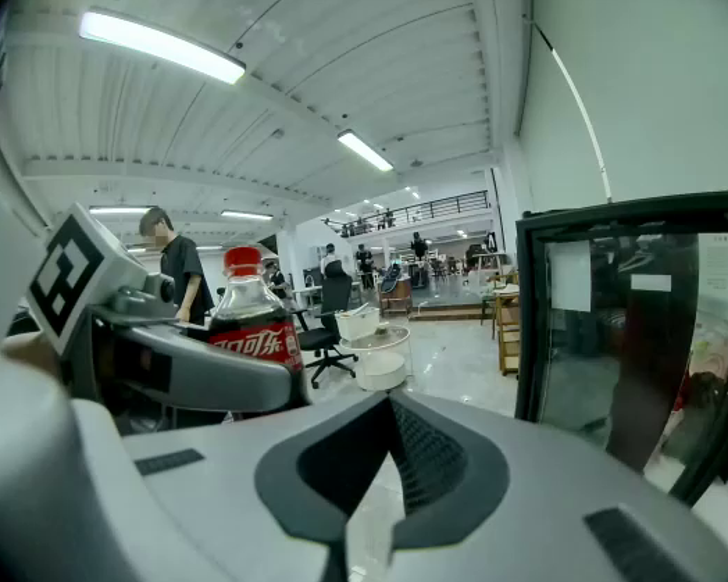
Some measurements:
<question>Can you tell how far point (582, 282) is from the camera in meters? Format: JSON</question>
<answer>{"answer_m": 0.22}</answer>
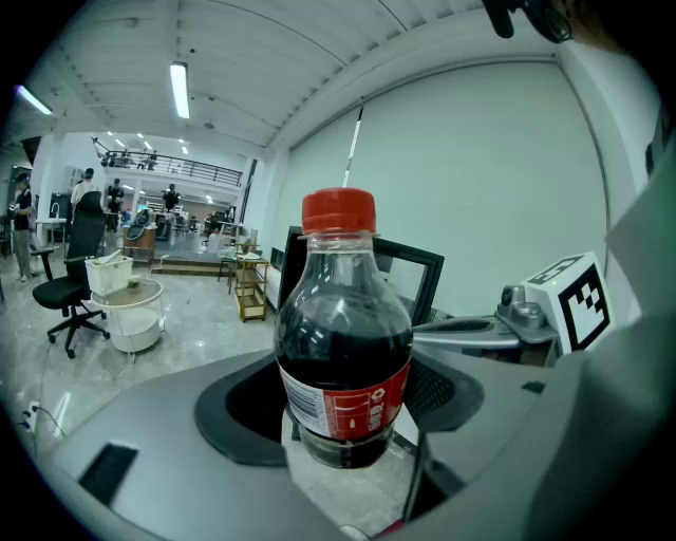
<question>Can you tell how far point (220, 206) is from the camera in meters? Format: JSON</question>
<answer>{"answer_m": 3.42}</answer>
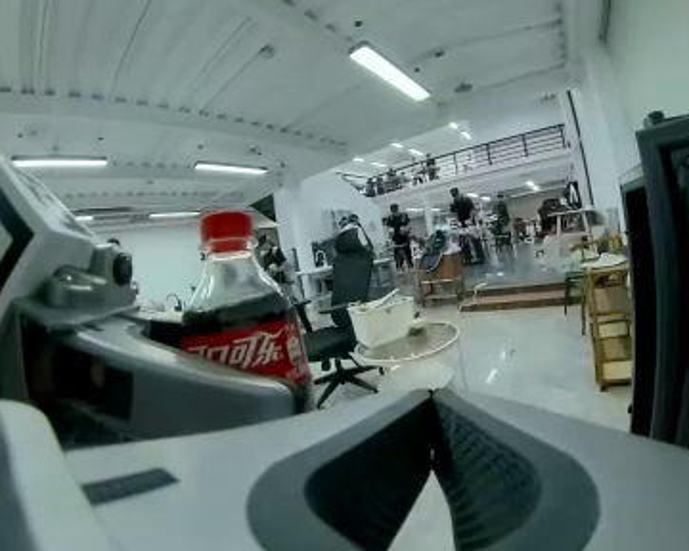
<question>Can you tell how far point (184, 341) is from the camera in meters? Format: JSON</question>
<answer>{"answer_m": 0.13}</answer>
